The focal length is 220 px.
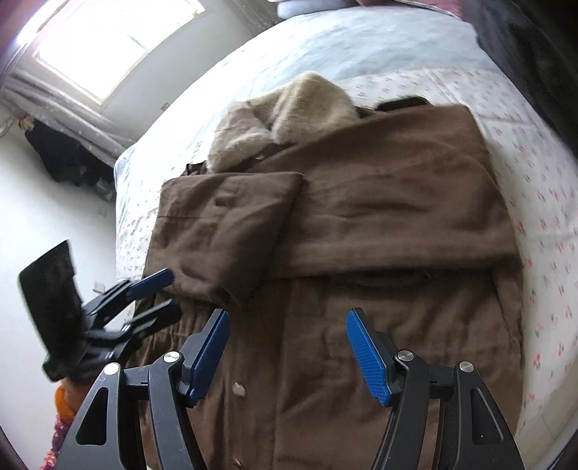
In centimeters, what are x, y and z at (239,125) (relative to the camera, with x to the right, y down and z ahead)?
(-8.2, -18.2, 33.6)

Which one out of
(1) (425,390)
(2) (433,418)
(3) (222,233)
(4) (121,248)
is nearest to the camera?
(1) (425,390)

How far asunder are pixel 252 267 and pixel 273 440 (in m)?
0.194

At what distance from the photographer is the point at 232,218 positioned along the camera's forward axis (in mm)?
250

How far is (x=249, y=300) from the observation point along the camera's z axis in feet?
0.783

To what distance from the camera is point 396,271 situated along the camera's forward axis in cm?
18.0

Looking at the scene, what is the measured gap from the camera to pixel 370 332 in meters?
0.090

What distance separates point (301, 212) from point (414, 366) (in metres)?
0.200

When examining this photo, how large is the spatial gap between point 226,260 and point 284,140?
0.581ft

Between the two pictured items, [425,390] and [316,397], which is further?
[316,397]

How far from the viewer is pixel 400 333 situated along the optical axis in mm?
160

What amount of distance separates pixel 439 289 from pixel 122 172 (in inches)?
51.98

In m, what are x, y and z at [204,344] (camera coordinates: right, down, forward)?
(-0.036, 0.046, 0.082)

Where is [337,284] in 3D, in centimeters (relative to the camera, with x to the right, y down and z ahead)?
(4.5, 4.6, 20.3)

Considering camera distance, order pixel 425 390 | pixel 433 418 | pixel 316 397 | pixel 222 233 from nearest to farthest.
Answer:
pixel 425 390 < pixel 433 418 < pixel 316 397 < pixel 222 233

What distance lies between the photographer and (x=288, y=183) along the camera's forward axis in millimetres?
251

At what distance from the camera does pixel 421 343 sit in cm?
14.9

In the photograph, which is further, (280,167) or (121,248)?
(121,248)

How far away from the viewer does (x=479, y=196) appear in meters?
0.150

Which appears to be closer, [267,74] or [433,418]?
[433,418]

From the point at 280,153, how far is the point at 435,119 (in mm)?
203

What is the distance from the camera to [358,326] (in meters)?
0.098

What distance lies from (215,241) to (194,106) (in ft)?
2.643
